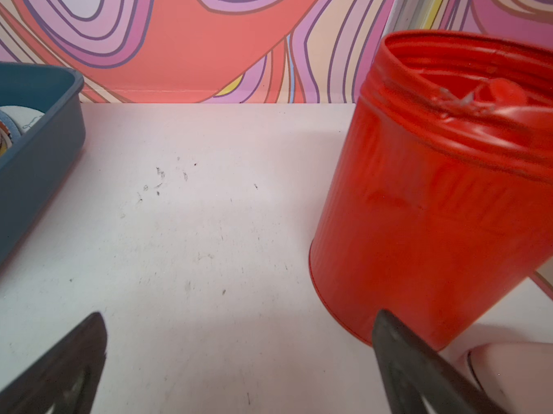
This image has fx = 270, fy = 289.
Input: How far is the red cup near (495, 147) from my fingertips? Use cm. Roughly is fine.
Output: 11
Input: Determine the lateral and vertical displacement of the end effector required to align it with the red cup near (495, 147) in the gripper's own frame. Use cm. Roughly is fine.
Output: 9 to the right, then 5 up
